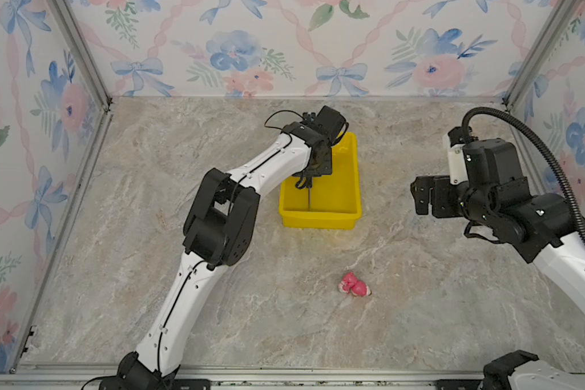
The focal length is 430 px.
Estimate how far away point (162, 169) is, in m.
1.076
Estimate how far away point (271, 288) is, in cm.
88.8
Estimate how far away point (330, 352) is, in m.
0.813
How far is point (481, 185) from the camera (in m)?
0.591
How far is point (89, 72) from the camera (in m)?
1.148
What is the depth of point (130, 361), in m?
0.662
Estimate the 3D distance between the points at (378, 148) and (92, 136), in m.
0.797
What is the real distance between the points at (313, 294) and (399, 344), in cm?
18.8
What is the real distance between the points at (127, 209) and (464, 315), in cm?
77.1
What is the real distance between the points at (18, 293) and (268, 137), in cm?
65.4
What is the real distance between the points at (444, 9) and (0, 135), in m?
1.006
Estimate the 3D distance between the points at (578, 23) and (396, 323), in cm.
79.7
